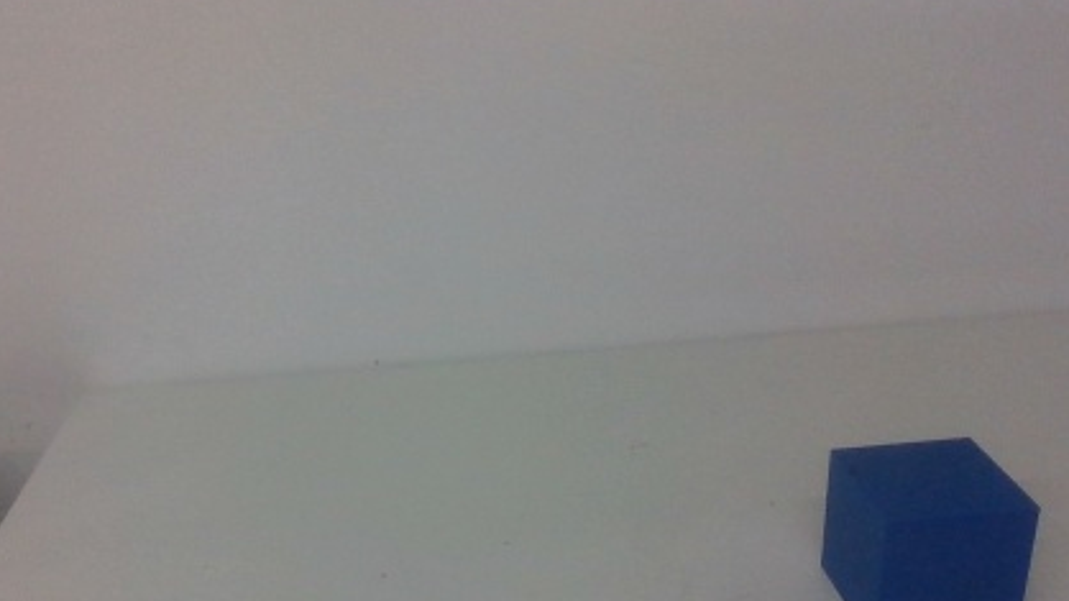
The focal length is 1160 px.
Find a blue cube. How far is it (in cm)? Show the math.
Pixel: (932, 535)
Edge pixels: (824, 540), (1034, 540)
Size in pixels = 1034 − 824 = 210 px
True size ≈ 7.1 cm
Distance from the camera = focal length × true size / size in pixels = 1160 × 7.1 / 210 = 39.2 cm
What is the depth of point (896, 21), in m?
0.579
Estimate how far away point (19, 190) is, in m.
0.619
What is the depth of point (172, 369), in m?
0.669
